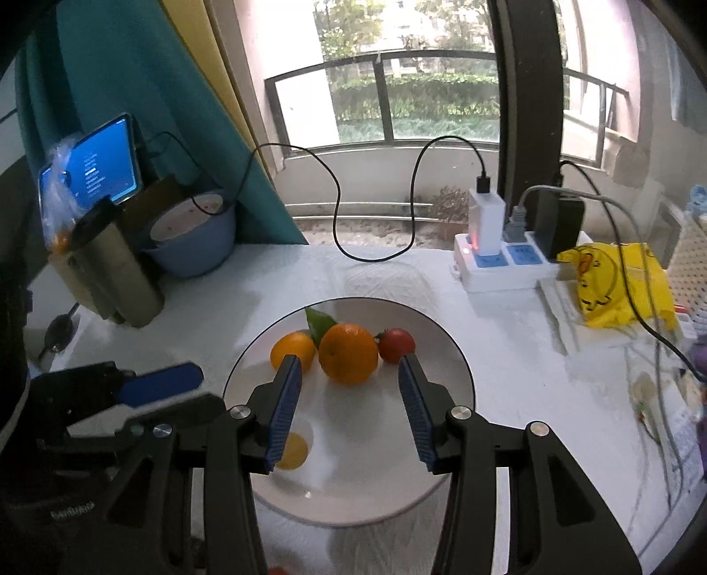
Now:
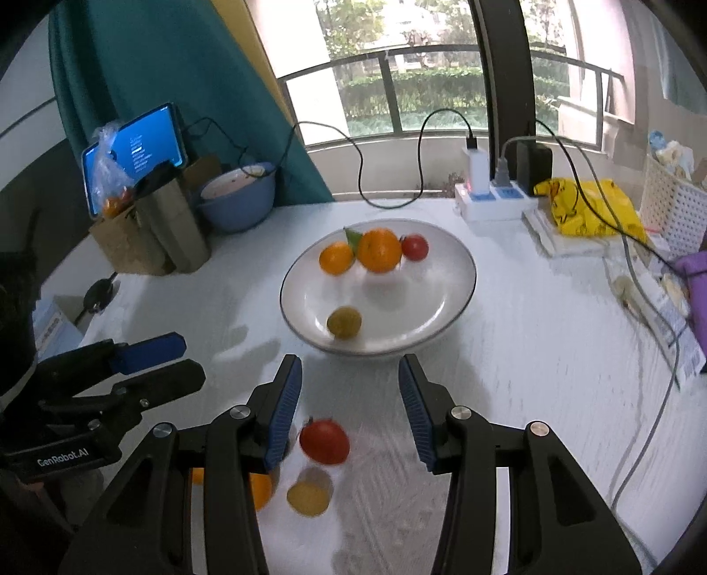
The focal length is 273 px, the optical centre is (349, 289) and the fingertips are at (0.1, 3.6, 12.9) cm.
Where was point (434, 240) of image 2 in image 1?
[421, 336]
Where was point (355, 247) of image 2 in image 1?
[318, 340]
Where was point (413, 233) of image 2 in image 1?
[394, 327]
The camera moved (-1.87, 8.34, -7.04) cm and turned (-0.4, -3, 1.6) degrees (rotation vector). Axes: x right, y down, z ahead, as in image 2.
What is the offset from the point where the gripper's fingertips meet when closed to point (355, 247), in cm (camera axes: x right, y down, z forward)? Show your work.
In image 1: (318, 340)
Lens distortion: small
Without the rotation = (318, 340) rotated by (0.4, 3, -1.6) degrees = (334, 338)
Disparity in y = 338 - 247 = 91 px
Pixels from centre = 338 - 289 = 49 px
Depth = (focal length × move down - pixels from centre × move ahead) / disparity = (273 × 8.34 - 49 × (-7.04)) / 91 = (2276.82 - (-344.96)) / 91 = 2621.78 / 91 = 28.8 cm
Right of the camera = (x - centre x) × depth / focal length = (355 - 349) × 28.8 / 273 = 0.6 cm
Down from the camera = (y - centre y) × depth / focal length = (247 - 289) × 28.8 / 273 = -4.4 cm
Offset = (right, down, depth) - fingertips = (0.6, -4.4, 28.8) - (0.1, 3.6, 12.9) = (0.5, -8.0, 15.9) cm
If I closed now, would that point be between the fingertips? no
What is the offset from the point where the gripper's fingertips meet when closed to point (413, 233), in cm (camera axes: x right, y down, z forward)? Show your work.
In image 1: (394, 327)
Lens distortion: small
Without the rotation = (394, 327) rotated by (0.4, 3, -1.6) degrees = (410, 324)
Disparity in y = 324 - 233 = 91 px
Pixels from centre = 324 - 289 = 35 px
Depth = (focal length × move down - pixels from centre × move ahead) / disparity = (273 × 8.34 - 35 × (-7.04)) / 91 = (2276.82 - (-246.4)) / 91 = 2523.22 / 91 = 27.7 cm
Right of the camera ≈ 6.7 cm
Down from the camera ≈ -5.9 cm
Offset = (right, down, depth) - fingertips = (6.7, -5.9, 27.7) - (0.1, 3.6, 12.9) = (6.6, -9.5, 14.8) cm
If I closed now, would that point be between the fingertips? no
